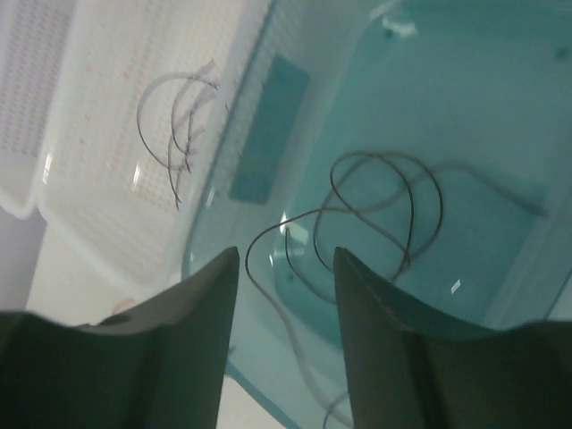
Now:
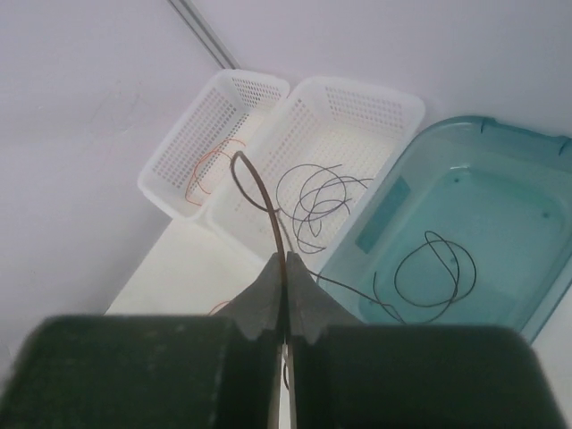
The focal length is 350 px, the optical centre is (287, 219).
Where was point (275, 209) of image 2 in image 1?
[148, 157]
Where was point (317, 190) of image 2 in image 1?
[191, 115]
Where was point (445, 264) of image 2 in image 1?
[389, 196]
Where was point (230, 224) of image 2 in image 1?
[79, 203]
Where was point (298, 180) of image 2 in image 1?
[167, 106]
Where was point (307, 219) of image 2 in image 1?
[185, 165]
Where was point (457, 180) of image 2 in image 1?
[389, 32]
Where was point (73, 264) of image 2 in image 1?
out of view
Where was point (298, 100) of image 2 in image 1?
out of view
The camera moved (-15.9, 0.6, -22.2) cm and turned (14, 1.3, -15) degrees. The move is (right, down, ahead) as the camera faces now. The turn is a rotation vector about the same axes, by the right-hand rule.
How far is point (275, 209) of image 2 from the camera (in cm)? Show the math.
Same point in image 1: (148, 157)
Lens distortion: small
Without the rotation = (148, 157) rotated by (-14, -1.3, 15) degrees = (152, 208)
Parallax in x = 152 − 275 = -123 px
Pixels from centre = 152 − 287 = -135 px
Depth = (focal length × move right − pixels from centre × move ahead) ÷ parallax = (350 × (-15.9) − (-135) × (-22.2)) ÷ (-123) = (-5565 − 2997) ÷ (-123) = -8562 ÷ (-123) = 69.6 cm
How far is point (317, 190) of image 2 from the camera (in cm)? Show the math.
Same point in image 1: (191, 115)
Lens distortion: small
Without the rotation = (191, 115) rotated by (-14, -1.3, 15) degrees = (205, 181)
Parallax in x = 205 − 317 = -112 px
Pixels from centre = 205 − 287 = -82 px
Depth = (focal length × move right − pixels from centre × move ahead) ÷ parallax = (350 × (-15.9) − (-82) × (-22.2)) ÷ (-112) = (-5565 − 1820.4) ÷ (-112) = -7385.4 ÷ (-112) = 65.9 cm
